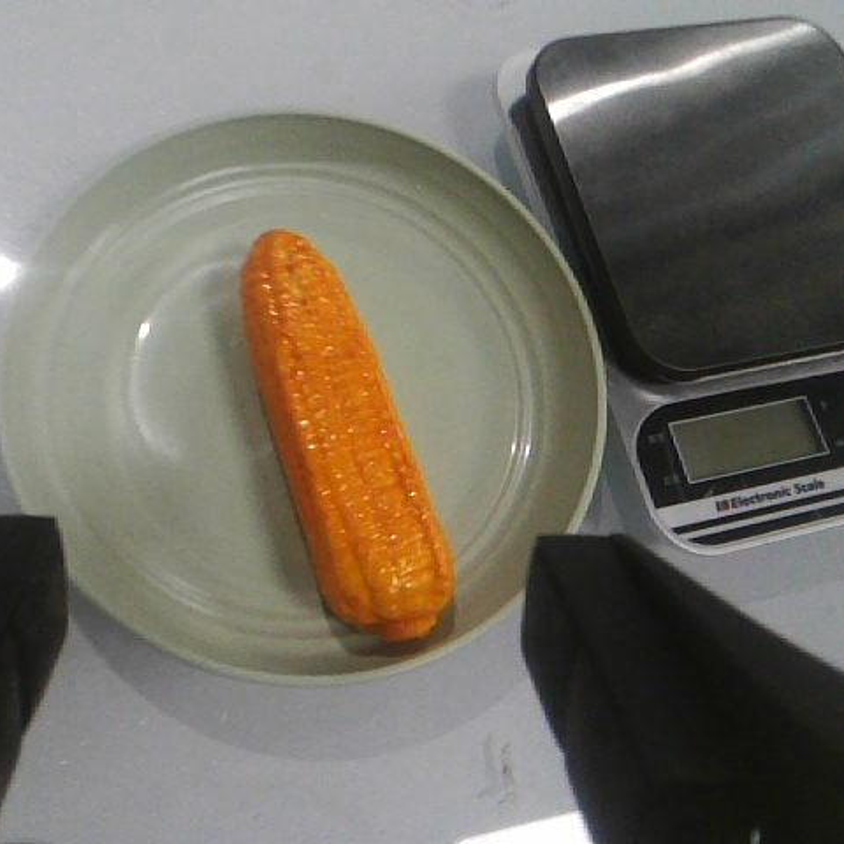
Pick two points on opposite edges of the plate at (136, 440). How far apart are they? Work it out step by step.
Actual size ≈ 19.8 cm
Edges: (115, 618), (481, 174)
Size in pixels = √((481 − 115)² + (618 − 174)²) = 575 px
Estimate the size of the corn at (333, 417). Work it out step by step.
Actual size ≈ 13.7 cm
Edges: (271, 230), (407, 637)
Size in pixels = √((407 − 271)² + (637 − 230)²) = 429 px
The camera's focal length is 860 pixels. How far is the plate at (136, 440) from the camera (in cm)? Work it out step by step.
Depth = focal length × actual size ÷ size in pixels = 860 × 19.8 ÷ 575 = 29.6 cm
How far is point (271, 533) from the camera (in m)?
0.28
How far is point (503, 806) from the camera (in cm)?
27.0
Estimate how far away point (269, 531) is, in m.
0.28
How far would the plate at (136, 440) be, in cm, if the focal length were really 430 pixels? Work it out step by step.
Depth = focal length × actual size ÷ size in pixels = 430 × 19.8 ÷ 575 = 14.8 cm
